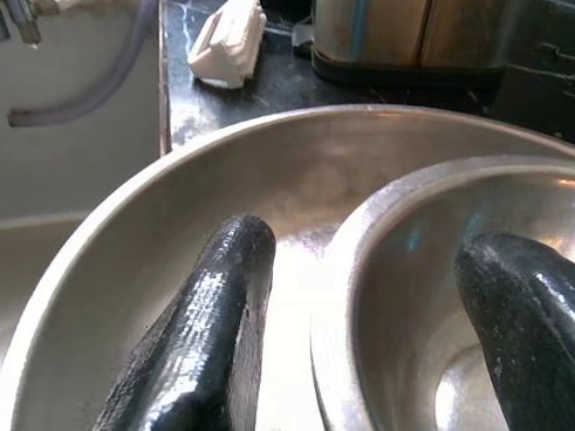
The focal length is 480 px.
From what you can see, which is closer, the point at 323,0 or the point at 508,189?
the point at 508,189

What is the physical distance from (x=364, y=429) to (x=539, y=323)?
3.1cm

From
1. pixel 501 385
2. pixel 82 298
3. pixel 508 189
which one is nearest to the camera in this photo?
pixel 501 385

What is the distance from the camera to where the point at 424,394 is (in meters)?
0.121

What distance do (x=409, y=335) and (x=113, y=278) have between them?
3.10 inches

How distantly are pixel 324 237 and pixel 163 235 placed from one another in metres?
0.055

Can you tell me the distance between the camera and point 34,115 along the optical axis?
425 millimetres

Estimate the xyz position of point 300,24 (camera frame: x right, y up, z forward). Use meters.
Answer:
(0.009, 0.122, 0.303)

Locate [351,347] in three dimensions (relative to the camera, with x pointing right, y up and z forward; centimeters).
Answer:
(1.2, -2.4, 8.6)

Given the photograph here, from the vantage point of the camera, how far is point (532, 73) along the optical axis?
28.3 cm

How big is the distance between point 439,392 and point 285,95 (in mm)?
169

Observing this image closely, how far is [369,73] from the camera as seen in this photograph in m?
0.254

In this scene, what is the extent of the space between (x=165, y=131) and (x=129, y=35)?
0.209 meters

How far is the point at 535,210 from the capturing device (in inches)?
5.35

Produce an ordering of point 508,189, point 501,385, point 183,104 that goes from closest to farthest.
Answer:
point 501,385 → point 508,189 → point 183,104

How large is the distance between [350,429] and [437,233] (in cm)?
6.7

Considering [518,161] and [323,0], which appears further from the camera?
[323,0]

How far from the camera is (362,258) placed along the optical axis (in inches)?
4.08

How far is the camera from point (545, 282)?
6.9 cm

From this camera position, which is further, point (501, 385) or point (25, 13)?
point (25, 13)

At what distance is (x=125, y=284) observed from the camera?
0.126 metres

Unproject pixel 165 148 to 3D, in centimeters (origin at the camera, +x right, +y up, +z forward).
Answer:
(-5.5, 3.1, 21.6)

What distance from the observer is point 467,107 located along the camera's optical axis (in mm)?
246
